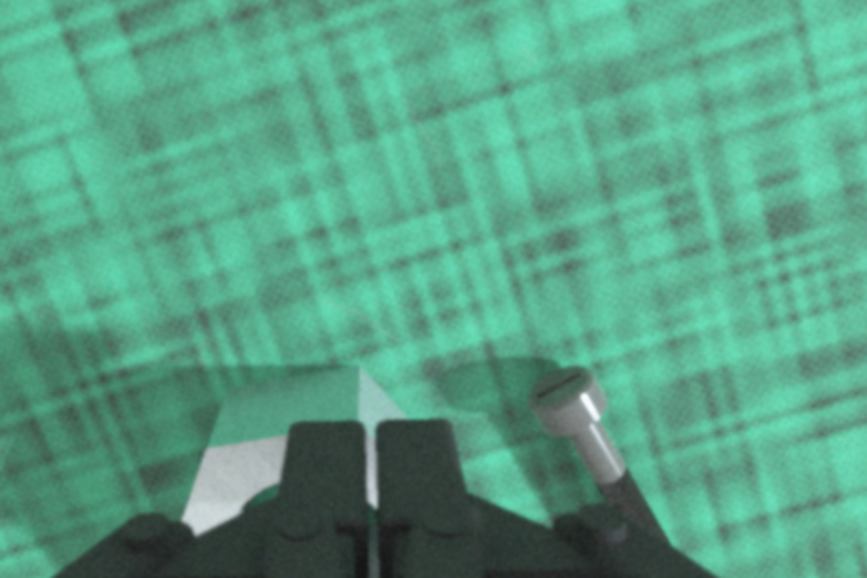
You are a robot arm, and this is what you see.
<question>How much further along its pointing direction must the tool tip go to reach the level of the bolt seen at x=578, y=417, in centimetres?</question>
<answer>2.0 cm</answer>
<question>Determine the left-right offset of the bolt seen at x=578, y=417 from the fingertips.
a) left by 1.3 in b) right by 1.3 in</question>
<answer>b</answer>
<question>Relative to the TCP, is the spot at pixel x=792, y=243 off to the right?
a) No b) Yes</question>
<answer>b</answer>
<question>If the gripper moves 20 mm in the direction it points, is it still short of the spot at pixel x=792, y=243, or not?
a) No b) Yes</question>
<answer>b</answer>
